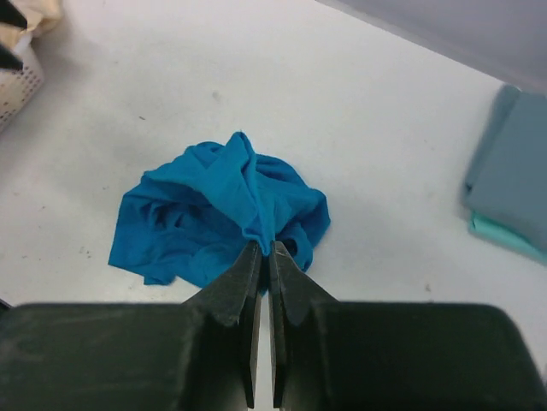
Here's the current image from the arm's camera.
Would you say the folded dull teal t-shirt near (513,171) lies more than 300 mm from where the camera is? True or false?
true
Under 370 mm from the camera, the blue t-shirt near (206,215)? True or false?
false
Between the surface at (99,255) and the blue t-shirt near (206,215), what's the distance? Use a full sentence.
The distance from the surface at (99,255) to the blue t-shirt near (206,215) is 176 mm.
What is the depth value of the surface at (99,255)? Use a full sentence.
The photo places the surface at (99,255) at a depth of 506 mm.
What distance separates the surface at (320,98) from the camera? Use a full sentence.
The depth of the surface at (320,98) is 558 mm.
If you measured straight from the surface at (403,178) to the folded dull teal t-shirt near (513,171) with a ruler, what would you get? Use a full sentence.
Going straight from the surface at (403,178) to the folded dull teal t-shirt near (513,171) covers 143 mm.
